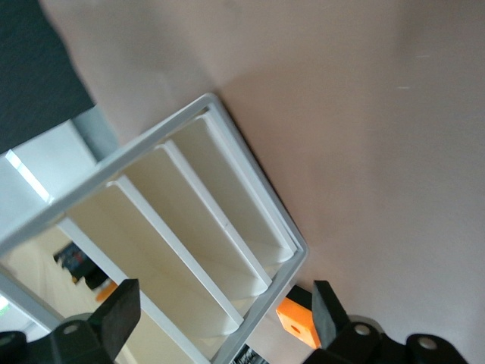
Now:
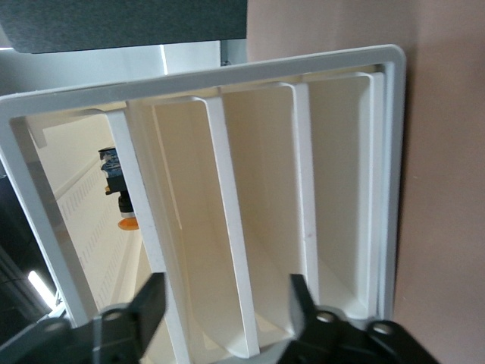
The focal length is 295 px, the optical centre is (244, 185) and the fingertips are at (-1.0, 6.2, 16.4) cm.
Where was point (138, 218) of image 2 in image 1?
[114, 278]
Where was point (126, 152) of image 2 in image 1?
[82, 241]
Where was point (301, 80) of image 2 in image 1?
[166, 138]
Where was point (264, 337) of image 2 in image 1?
[243, 310]
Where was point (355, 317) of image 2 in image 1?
[287, 258]
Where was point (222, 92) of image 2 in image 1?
[122, 170]
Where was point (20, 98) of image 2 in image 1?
out of view
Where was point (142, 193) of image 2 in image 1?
[108, 260]
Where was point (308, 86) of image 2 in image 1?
[172, 139]
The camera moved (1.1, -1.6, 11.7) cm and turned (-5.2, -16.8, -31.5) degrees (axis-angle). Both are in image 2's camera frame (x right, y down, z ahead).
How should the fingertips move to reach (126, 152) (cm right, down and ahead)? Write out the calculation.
In image 1: (82, 241)
Lens distortion: small
Corrected for the turn = (82, 241) rotated by (5.2, 16.8, 31.5) degrees = (180, 150)
Disparity in x = 180 - 126 = 54 px
Pixels from centre = 180 - 244 = -64 px
Depth = (focal length * move right - pixels from centre * move ahead) / disparity = (295 * 1.1 - (-64) * 11.7) / 54 = (324.5 - (-748.8)) / 54 = 1073.3 / 54 = 19.9 cm
Right of the camera = (x - centre x) * depth / focal length = (126 - 244) * 19.9 / 295 = -8.0 cm
Down from the camera = (y - centre y) * depth / focal length = (152 - 185) * 19.9 / 295 = -2.2 cm
From the fingertips = (right, down, depth) - fingertips = (-8.0, -2.2, 19.9) - (-1.0, 6.2, 16.4) = (-7.0, -8.4, 3.5) cm
Between the fingers? no
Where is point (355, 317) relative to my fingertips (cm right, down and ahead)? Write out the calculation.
In image 1: (287, 258)
Lens distortion: small
Corrected for the turn = (287, 258) rotated by (5.2, 16.8, 31.5) degrees = (334, 271)
Disparity in y = 271 - 317 = -46 px
Pixels from centre = 271 - 185 = 86 px
Depth = (focal length * move down - pixels from centre * move ahead) / disparity = (295 * (-1.6) - 86 * 11.7) / (-46) = (-472 - 1006.2) / (-46) = -1478.2 / (-46) = 32.1 cm
Right of the camera ≈ 12.2 cm
Down from the camera ≈ 14.6 cm
From the fingertips = (right, down, depth) - fingertips = (12.2, 14.6, 32.1) - (-1.0, 6.2, 16.4) = (13.2, 8.4, 15.7) cm
Between the fingers? no
